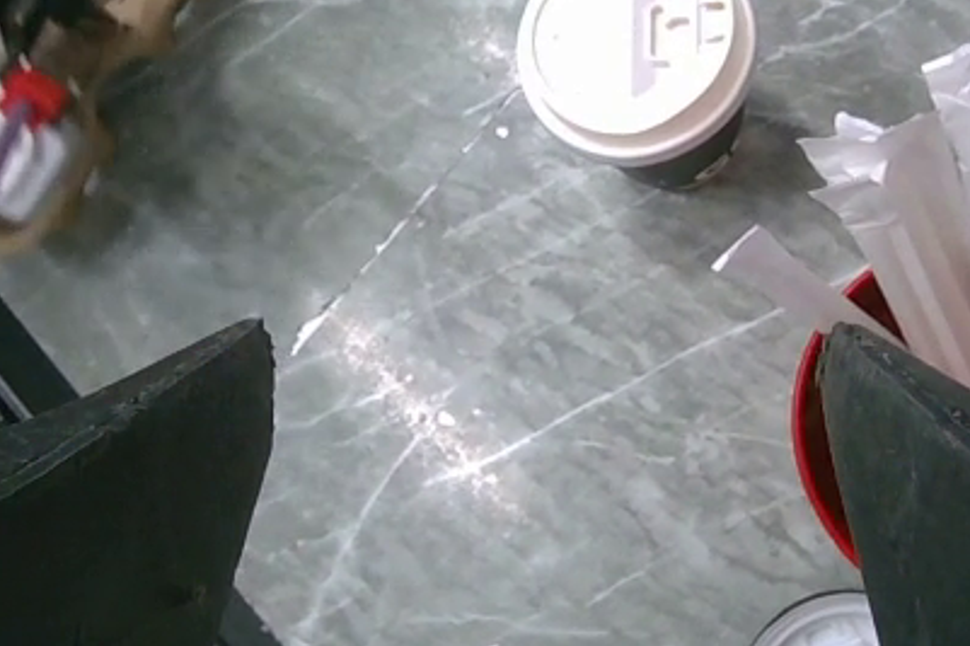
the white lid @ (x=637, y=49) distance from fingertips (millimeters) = 211
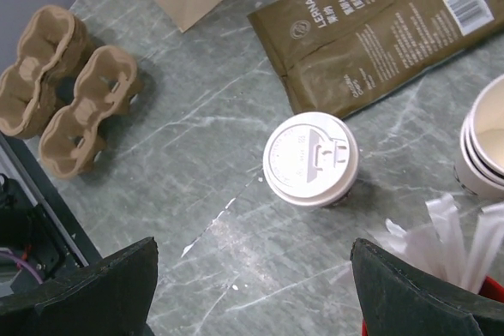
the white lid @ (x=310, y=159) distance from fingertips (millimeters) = 170
